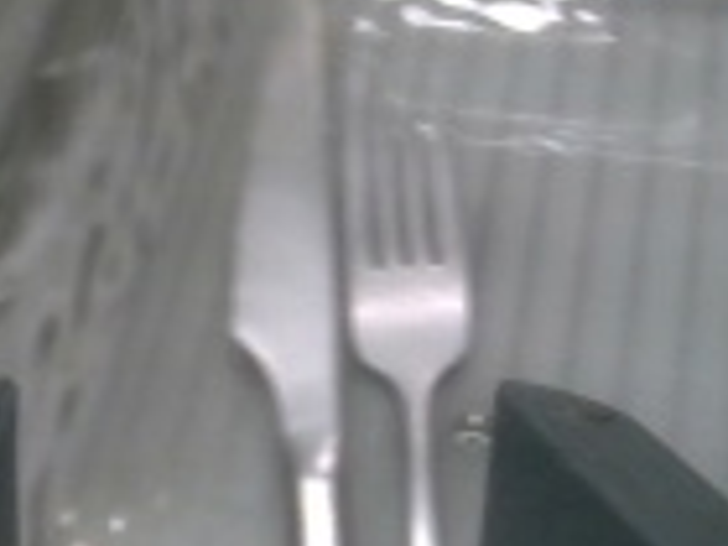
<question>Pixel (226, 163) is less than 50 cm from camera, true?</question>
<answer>Yep</answer>
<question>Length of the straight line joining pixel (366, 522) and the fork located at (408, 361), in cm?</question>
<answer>Somewhere around 3.6 cm.</answer>
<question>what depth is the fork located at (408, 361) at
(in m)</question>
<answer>I'd say 0.232 m.</answer>
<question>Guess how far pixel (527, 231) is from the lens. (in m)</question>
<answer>Close to 0.251 m.</answer>
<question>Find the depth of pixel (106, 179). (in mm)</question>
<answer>Around 215 mm.</answer>
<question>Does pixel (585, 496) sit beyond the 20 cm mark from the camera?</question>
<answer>Nope</answer>
